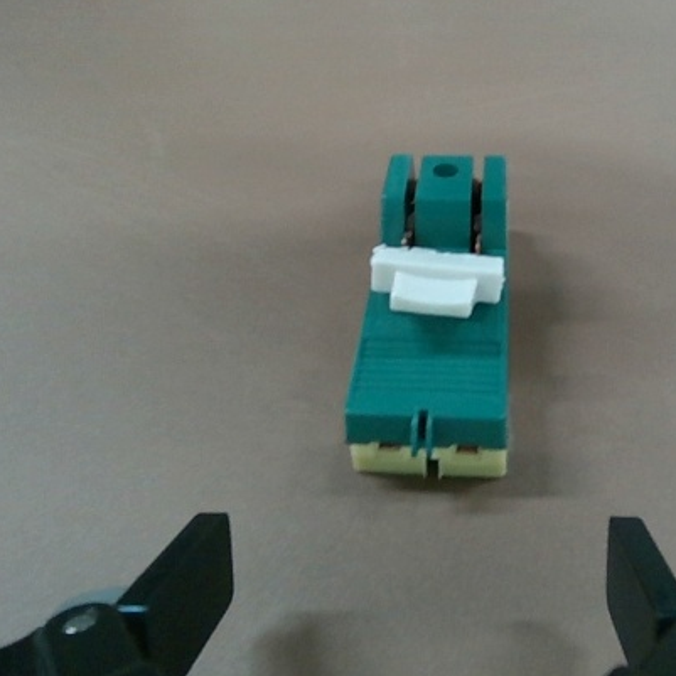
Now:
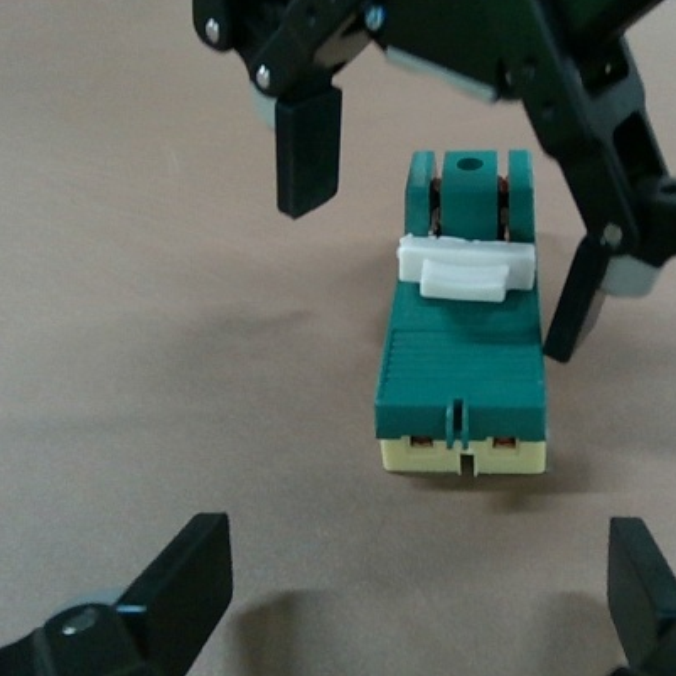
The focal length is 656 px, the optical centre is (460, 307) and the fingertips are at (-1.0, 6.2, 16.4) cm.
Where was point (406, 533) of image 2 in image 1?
[373, 532]
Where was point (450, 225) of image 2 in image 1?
[424, 233]
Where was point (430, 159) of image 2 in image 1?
[407, 164]
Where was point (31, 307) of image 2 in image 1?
[14, 295]
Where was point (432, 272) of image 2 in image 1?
[402, 285]
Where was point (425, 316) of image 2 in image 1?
[396, 324]
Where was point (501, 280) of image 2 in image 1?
[469, 295]
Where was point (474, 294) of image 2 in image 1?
[442, 309]
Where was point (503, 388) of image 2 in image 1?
[466, 399]
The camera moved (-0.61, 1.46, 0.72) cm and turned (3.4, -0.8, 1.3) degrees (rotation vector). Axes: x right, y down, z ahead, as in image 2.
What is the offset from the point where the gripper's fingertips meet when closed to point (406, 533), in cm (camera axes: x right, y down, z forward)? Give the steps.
Same point in image 1: (373, 532)
Lens distortion: small
Without the rotation = (373, 532) rotated by (-3.4, 0.8, -1.3) degrees = (386, 578)
Shift in y = 578 - 533 = 45 px
Pixels from centre = 578 - 307 = 271 px
Depth = (focal length * move down - pixels from centre * move ahead) / shift = (656 * 1.46 - 271 * 0.72) / 45 = (957.76 - 195.12) / 45 = 762.64 / 45 = 16.9 cm
Right of the camera = (x - centre x) * depth / focal length = (406 - 460) * 16.9 / 656 = -1.4 cm
Down from the camera = (y - centre y) * depth / focal length = (533 - 307) * 16.9 / 656 = 5.8 cm
Offset = (right, down, depth) - fingertips = (-1.4, 5.8, 16.9) - (-1.0, 6.2, 16.4) = (-0.4, -0.4, 0.5) cm
Between the fingers? maybe
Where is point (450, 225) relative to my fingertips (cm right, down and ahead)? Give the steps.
Same point in image 1: (424, 233)
Lens distortion: small
Without the rotation = (424, 233) rotated by (-3.4, 0.8, -1.3) degrees = (432, 273)
Shift in y = 273 - 225 = 48 px
Pixels from centre = 273 - 307 = -34 px
Depth = (focal length * move down - pixels from centre * move ahead) / shift = (656 * 1.46 - (-34) * 0.72) / 48 = (957.76 - (-24.48)) / 48 = 982.24 / 48 = 20.5 cm
Right of the camera = (x - centre x) * depth / focal length = (450 - 460) * 20.5 / 656 = -0.3 cm
Down from the camera = (y - centre y) * depth / focal length = (225 - 307) * 20.5 / 656 = -2.6 cm
Offset = (right, down, depth) - fingertips = (-0.3, -2.6, 20.5) - (-1.0, 6.2, 16.4) = (0.7, -8.8, 4.1) cm
Between the fingers? no
